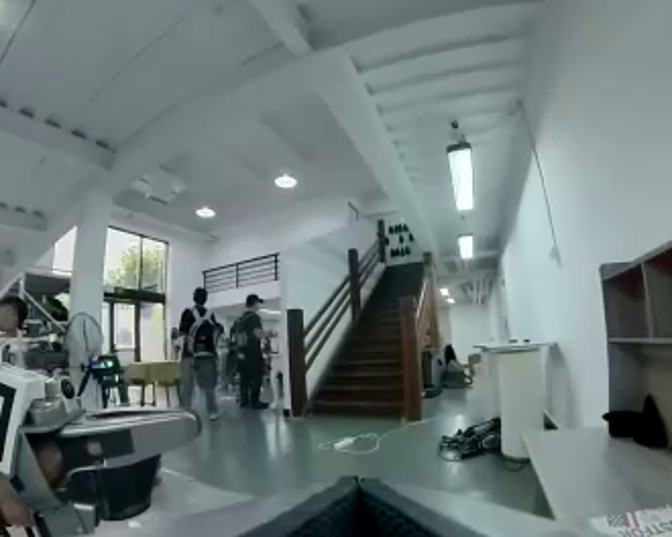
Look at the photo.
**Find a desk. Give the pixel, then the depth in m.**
x=587, y=470, 0.53 metres

